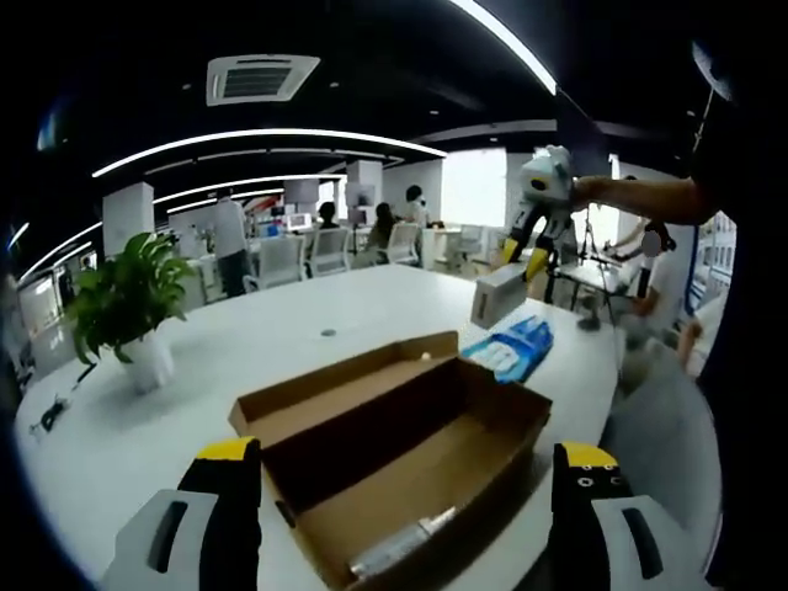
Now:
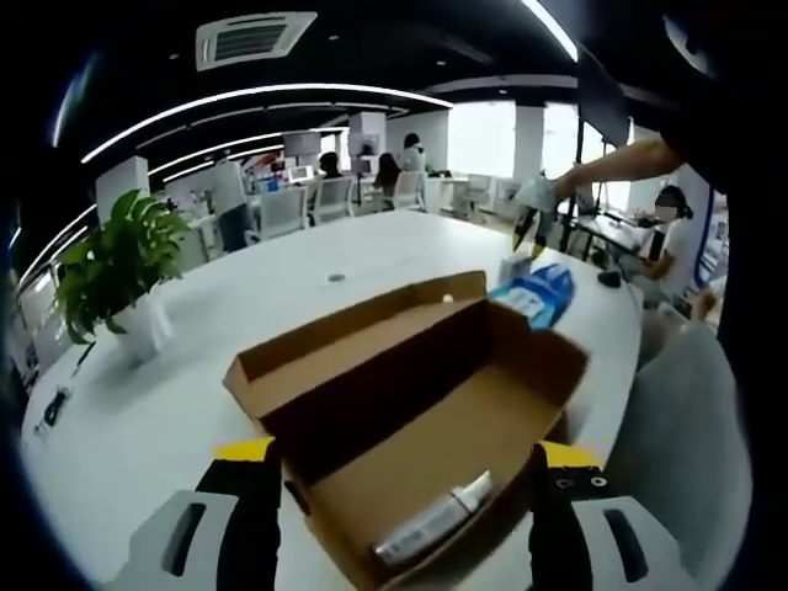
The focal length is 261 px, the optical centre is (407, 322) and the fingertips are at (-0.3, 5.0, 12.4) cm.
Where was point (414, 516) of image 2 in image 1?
[386, 540]
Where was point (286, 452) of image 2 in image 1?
[279, 482]
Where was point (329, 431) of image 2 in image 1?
[317, 467]
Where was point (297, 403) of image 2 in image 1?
[290, 442]
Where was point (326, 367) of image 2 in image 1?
[317, 413]
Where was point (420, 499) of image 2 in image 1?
[392, 527]
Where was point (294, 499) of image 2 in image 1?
[281, 513]
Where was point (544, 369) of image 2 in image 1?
[511, 417]
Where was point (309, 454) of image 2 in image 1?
[299, 487]
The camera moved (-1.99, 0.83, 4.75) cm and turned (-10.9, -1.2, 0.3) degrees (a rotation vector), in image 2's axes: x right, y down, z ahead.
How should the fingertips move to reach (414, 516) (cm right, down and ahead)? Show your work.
Match in image 1: (386, 540)
Lens distortion: too large to triangulate
Estimated depth ≈ 18.4 cm
Right of the camera ≈ 0.6 cm
Down from the camera ≈ 17.0 cm
Offset = (right, down, depth) − fingertips = (0.6, 17.0, 18.4) − (-0.3, 5.0, 12.4) = (0.9, 12.0, 6.0) cm
Between the fingers? no
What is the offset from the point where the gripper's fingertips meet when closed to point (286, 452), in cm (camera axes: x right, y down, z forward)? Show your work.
Match in image 1: (279, 482)
Lens distortion: too large to triangulate
Estimated depth ≈ 19.3 cm
Right of the camera ≈ -10.8 cm
Down from the camera ≈ 11.5 cm
Offset = (right, down, depth) − fingertips = (-10.8, 11.5, 19.3) − (-0.3, 5.0, 12.4) = (-10.5, 6.5, 6.9) cm
Between the fingers? no
